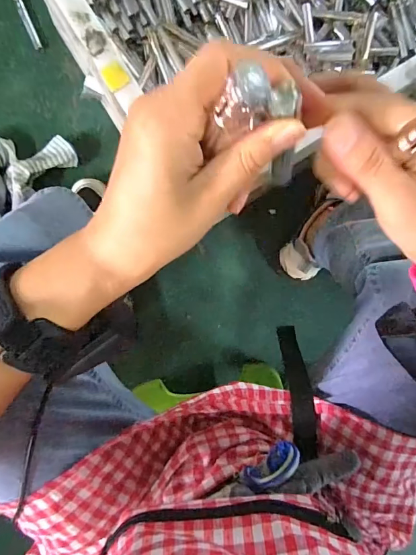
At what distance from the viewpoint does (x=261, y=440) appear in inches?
16.24

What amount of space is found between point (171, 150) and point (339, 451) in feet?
1.168

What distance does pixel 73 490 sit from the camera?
33.9cm

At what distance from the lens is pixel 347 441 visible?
15.34 inches

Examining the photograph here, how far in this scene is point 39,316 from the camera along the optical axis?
8.42 inches

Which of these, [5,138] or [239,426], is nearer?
[239,426]

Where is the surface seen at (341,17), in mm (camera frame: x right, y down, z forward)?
(213, -410, 653)

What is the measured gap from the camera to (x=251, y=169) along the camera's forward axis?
0.191 metres

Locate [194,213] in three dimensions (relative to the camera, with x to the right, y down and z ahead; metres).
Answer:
(-0.006, -0.031, 0.197)

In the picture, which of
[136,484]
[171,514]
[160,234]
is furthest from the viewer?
[136,484]

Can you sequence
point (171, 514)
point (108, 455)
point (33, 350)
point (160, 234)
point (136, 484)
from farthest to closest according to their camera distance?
point (136, 484)
point (108, 455)
point (171, 514)
point (33, 350)
point (160, 234)

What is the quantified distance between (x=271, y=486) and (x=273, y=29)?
692mm

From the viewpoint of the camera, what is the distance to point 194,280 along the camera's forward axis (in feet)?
2.547

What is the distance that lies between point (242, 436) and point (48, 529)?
19.6 cm

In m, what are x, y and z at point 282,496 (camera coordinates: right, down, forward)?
(0.063, 0.187, 0.325)

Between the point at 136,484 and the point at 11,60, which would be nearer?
the point at 136,484

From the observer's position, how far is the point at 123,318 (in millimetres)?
738

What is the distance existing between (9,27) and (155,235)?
746 mm

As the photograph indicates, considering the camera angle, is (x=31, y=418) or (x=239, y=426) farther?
(x=239, y=426)

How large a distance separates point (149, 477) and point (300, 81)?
0.383 meters

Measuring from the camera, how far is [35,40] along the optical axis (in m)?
0.734

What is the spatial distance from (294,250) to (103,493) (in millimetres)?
502

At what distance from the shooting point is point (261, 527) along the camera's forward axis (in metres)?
0.278
